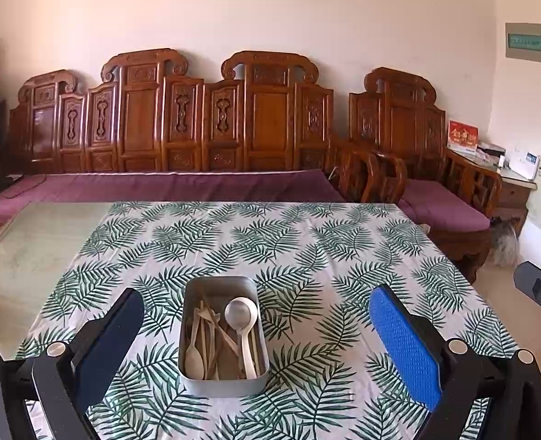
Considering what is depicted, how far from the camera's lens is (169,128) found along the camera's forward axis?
4.507 ft

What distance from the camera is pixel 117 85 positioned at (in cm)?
126.6

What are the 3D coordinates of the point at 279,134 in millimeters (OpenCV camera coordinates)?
(52, -454, 1445)

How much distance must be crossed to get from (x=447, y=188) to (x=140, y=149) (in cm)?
182.9

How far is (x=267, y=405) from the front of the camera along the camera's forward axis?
0.33m

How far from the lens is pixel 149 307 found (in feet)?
1.54

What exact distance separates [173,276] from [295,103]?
3.852 feet

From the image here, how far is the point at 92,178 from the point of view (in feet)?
4.16

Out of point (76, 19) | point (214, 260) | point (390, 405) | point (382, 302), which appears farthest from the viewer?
point (76, 19)

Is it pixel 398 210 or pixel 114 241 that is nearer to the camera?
pixel 114 241

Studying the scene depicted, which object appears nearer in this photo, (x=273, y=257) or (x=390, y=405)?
(x=390, y=405)

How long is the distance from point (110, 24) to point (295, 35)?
1078 mm

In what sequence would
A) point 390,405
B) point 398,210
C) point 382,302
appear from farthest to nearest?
1. point 398,210
2. point 390,405
3. point 382,302

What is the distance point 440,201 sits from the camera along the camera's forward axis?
1246mm

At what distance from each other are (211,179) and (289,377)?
108.6 cm

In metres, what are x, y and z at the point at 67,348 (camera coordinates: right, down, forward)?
(-0.063, 0.042, 0.065)

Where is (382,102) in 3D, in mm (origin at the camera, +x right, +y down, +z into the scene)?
(661, -674, 1444)

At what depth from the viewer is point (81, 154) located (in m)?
1.34

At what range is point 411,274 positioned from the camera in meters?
0.60

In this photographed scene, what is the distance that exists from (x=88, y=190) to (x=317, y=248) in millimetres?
1110

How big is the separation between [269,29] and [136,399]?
5.294 feet

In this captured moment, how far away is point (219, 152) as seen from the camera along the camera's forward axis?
143.4cm
